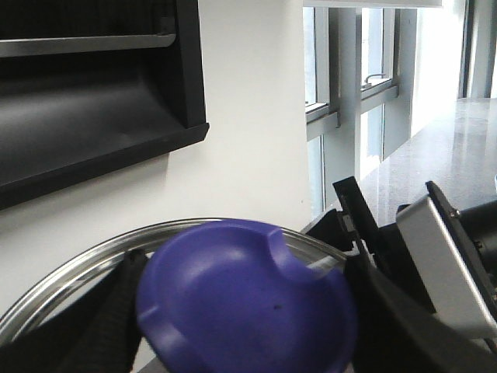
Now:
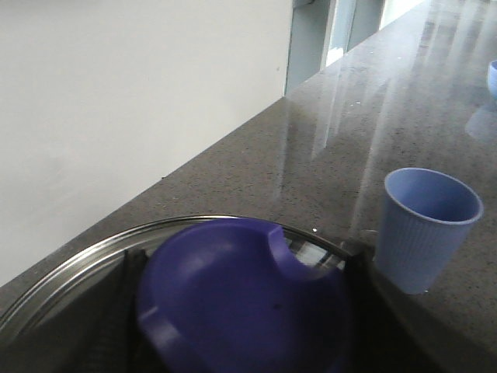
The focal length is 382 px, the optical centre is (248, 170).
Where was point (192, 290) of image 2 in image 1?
moved
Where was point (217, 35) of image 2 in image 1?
[246, 191]
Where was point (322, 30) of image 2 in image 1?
[351, 148]
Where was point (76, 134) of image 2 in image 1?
hidden
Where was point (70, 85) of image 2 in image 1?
hidden
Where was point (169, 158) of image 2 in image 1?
hidden
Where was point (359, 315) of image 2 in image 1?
on the gripper
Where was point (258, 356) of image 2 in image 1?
moved
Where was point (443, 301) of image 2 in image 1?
out of view
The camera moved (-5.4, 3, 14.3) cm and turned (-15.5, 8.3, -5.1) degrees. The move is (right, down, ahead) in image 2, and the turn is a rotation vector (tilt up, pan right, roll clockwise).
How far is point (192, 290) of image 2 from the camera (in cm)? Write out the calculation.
In image 1: it moved, so can't triangulate
Depth ≈ 11.4 cm
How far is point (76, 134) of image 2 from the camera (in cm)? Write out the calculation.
In image 1: hidden, so can't triangulate
Depth ≈ 36.5 cm
